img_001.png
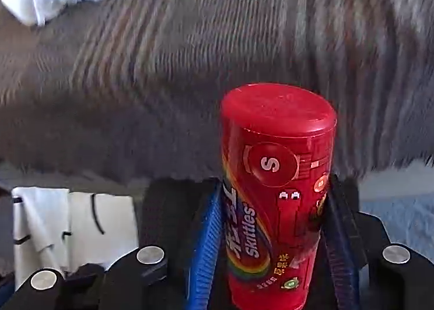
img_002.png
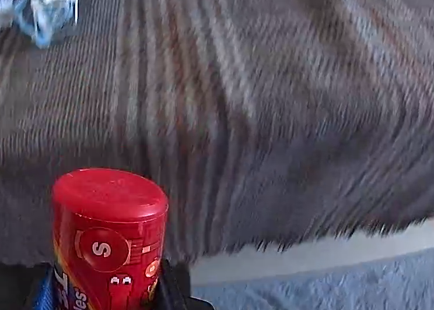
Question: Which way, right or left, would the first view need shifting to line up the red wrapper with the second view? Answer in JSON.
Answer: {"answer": "left"}

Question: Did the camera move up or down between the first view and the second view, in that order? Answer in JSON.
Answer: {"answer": "up"}

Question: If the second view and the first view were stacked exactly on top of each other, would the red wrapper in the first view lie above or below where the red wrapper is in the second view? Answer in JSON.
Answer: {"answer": "above"}

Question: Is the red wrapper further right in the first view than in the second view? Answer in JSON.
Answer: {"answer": "yes"}

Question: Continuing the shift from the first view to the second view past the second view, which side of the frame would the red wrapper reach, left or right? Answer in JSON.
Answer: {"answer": "left"}

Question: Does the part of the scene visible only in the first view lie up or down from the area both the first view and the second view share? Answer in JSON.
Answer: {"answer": "down"}

